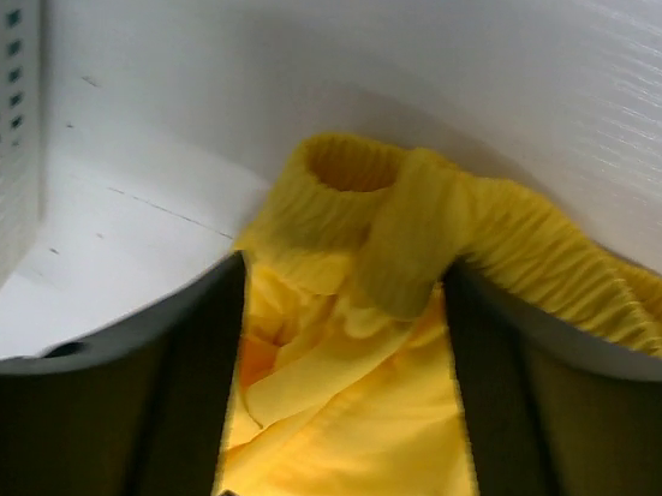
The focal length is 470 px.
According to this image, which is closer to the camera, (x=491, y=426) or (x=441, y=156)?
(x=491, y=426)

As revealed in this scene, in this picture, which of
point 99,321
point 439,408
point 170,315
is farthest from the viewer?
point 99,321

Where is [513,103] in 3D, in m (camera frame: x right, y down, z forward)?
(0.061, -0.049, 0.154)

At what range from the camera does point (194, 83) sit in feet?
0.630

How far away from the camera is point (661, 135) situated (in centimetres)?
14.3

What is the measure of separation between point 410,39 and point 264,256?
0.093m

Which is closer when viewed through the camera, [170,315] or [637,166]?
[170,315]

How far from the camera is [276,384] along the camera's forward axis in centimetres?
20.0

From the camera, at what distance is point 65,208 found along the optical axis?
0.260 m

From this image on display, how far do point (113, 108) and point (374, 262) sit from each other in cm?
14.2

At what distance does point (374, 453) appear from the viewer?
230mm

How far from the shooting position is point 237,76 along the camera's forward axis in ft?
0.603

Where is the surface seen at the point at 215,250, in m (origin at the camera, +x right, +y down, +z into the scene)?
(-0.059, 0.001, 0.237)

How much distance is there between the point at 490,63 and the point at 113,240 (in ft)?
0.700

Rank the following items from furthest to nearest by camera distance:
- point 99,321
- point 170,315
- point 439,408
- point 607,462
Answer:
point 99,321 → point 439,408 → point 170,315 → point 607,462

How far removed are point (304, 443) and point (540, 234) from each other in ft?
0.522

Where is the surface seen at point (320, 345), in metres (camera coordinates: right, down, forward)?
(-0.005, 0.039, 0.188)

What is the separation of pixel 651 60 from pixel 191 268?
217mm

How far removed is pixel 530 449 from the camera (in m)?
0.086

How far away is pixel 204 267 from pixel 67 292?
0.410ft

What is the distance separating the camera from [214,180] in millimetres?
214

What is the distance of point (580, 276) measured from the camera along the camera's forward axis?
0.500 ft
